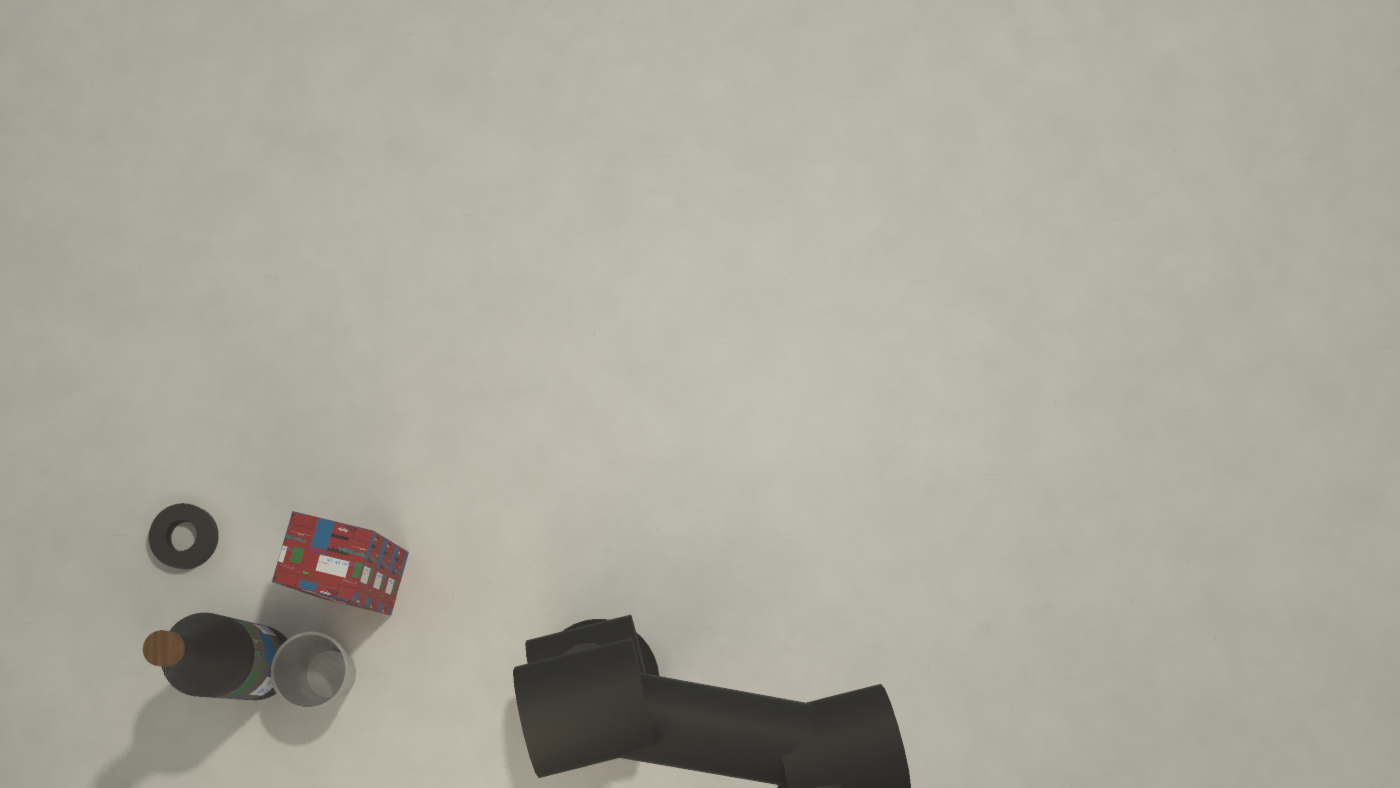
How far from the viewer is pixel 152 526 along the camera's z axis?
1.660 meters

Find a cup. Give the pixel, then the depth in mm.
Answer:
[312, 671], 1645 mm

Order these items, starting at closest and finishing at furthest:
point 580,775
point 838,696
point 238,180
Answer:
point 838,696, point 580,775, point 238,180

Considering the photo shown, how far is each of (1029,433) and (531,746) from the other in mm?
673

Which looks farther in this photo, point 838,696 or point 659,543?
point 659,543

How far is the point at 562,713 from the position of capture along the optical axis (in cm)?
129.6

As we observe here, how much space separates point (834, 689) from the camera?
1.644m

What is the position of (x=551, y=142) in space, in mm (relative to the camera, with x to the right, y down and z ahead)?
(-162, -275, 1764)

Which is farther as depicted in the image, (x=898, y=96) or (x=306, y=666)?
(x=898, y=96)

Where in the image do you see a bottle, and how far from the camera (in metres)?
(216, 656), 1.435 metres

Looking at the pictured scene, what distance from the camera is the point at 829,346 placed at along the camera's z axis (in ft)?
5.634

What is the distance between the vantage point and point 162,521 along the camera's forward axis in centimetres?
166.1

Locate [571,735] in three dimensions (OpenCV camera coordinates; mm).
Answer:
(-103, 275, 1297)

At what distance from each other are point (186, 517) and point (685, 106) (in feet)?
2.253

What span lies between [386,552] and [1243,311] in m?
0.931

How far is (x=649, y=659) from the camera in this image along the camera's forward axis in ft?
5.302

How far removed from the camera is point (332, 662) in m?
1.646

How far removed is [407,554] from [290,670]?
0.164 m

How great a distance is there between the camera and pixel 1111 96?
1.774m
